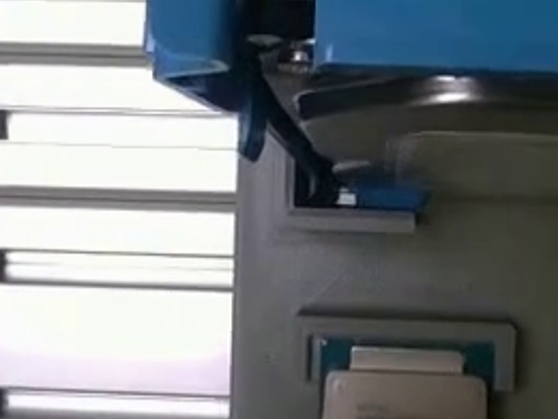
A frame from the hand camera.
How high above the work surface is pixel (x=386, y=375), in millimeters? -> 21 millimeters
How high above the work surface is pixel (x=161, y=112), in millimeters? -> 0 millimeters
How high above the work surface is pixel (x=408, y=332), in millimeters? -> 16 millimeters
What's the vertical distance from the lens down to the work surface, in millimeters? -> 235 millimeters
